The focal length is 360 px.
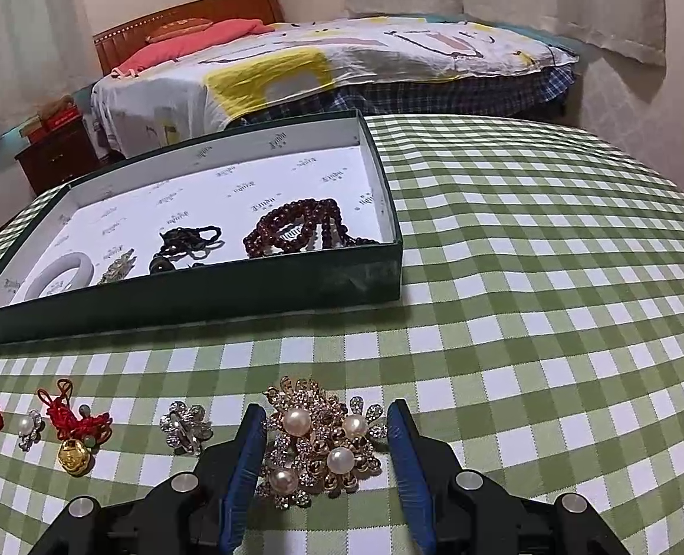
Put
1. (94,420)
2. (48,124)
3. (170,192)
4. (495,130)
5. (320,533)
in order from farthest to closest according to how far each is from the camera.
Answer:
1. (48,124)
2. (495,130)
3. (170,192)
4. (94,420)
5. (320,533)

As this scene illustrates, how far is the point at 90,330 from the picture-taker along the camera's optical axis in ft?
0.591

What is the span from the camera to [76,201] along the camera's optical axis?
1.086 feet

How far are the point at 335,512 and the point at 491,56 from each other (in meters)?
1.124

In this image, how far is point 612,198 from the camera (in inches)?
9.62

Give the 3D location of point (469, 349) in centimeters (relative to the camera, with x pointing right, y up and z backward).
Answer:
(5.6, -3.1, -15.1)

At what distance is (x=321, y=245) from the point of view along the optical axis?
0.208 metres

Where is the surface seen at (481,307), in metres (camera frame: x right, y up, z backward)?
(0.068, -0.013, -0.168)

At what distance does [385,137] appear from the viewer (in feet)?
1.234

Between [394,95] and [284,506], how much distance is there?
0.731 metres

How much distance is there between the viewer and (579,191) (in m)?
0.252

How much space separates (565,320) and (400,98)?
0.653 metres

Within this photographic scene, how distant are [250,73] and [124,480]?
552mm

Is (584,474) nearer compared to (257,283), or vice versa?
(584,474)

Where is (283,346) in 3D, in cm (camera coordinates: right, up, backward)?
(-2.7, -3.1, -16.2)

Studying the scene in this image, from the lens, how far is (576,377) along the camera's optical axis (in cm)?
13.3

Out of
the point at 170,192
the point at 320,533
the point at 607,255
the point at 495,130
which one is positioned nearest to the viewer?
the point at 320,533

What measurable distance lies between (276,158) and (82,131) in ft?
6.673

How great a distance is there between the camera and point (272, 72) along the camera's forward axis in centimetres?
50.5

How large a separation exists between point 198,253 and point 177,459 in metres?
0.137

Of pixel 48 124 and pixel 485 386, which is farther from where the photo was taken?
pixel 48 124

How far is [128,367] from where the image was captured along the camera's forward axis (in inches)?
6.32

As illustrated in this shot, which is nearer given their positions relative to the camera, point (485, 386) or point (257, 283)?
point (485, 386)
